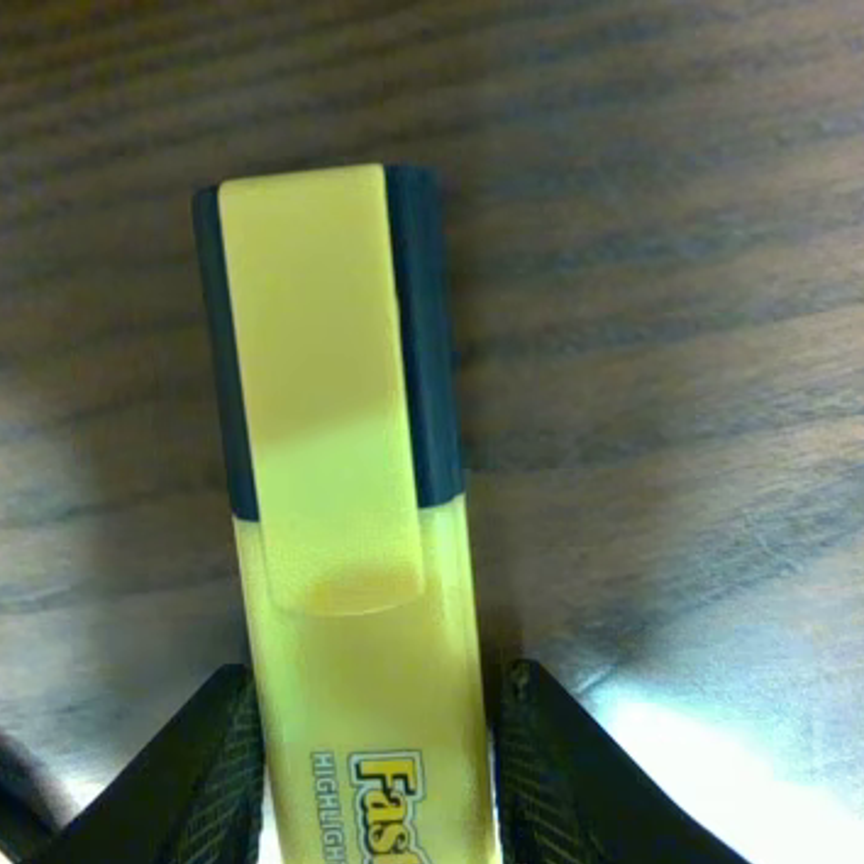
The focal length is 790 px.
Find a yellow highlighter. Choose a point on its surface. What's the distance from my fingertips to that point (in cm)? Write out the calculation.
Where the fingertips would meet: pixel (374, 726), depth: about 9.5 cm
Yellow highlighter: pixel (320, 240), depth: about 7.3 cm
Ahead = object depth - fingertip depth = 7.3 - 9.5 = -2.2 cm
Right of the fingertips: about -0.5 cm
Down from the fingertips: about -5.3 cm
Straight-line distance = sqrt(ahead^2 + right^2 + down^2) = sqrt((-2.2)^2 + (-0.5)^2 + (-5.3)^2) = 5.8 cm
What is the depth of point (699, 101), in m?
0.083
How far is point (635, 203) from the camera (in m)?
0.085
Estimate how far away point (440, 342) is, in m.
0.077
